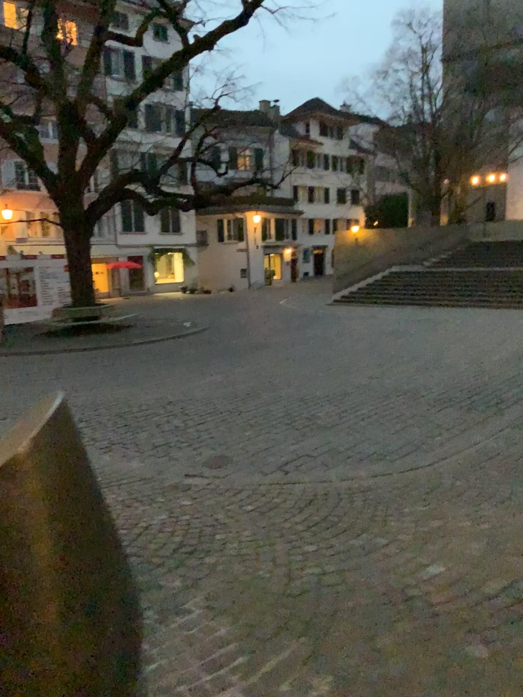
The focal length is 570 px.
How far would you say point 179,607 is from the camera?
2744 millimetres

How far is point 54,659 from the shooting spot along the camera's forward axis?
1564mm

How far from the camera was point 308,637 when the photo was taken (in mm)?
2488

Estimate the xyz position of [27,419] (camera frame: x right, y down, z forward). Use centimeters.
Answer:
(-70, 24, 173)

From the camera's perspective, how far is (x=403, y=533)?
3.60 m

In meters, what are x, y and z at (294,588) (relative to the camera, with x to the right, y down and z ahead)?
(0.17, 1.26, 2.93)

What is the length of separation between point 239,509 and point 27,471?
2.71 meters

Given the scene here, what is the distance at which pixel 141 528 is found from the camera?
3756 mm

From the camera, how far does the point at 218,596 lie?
2850 mm

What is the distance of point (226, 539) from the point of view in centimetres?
358

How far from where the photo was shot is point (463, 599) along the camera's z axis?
9.01ft

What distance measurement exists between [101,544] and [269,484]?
303cm

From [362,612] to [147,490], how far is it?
234 centimetres

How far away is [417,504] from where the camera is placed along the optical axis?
4145mm

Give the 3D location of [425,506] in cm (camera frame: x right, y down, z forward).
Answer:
(117, 117, 407)
